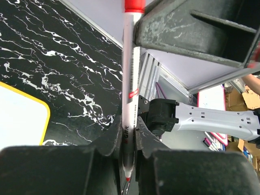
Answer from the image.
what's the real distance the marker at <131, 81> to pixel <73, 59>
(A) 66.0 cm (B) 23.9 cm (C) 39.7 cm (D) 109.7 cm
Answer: C
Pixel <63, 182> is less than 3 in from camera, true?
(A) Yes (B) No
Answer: A
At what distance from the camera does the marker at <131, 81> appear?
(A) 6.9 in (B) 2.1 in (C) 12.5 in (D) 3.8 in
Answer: D
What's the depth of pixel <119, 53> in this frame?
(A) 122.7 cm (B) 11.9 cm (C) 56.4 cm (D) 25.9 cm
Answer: C
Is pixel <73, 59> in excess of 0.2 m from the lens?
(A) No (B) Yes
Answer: B
